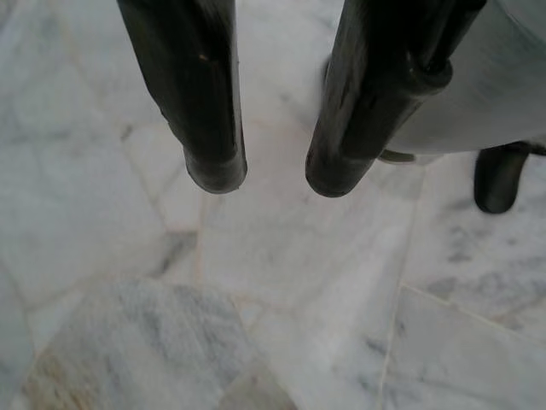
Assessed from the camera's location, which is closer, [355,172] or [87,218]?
[355,172]

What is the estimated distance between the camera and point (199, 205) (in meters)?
0.621

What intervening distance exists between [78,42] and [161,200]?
13.37 inches

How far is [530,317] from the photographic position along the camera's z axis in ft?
1.923

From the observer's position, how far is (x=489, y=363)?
0.590 metres

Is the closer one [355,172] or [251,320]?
[355,172]

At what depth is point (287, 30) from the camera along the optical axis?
23.53 inches

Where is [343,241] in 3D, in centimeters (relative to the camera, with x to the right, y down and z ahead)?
(12.3, 6.6, 60.6)

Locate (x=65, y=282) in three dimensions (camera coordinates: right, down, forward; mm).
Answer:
(-398, 148, 634)

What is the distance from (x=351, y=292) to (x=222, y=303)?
0.773ft

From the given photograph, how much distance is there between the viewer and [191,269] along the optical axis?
62.2 centimetres

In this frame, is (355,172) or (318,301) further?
(318,301)

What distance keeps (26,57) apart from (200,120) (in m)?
0.779

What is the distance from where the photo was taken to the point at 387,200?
1.969ft

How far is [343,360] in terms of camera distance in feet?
1.991

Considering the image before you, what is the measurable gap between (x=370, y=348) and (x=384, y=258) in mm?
165

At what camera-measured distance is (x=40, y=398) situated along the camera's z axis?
63.7cm

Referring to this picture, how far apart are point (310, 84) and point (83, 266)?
1.779ft

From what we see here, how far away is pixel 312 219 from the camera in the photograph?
23.97 inches

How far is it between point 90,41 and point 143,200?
1.038 feet

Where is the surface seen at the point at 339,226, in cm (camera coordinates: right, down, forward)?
(11.5, 4.0, 60.6)
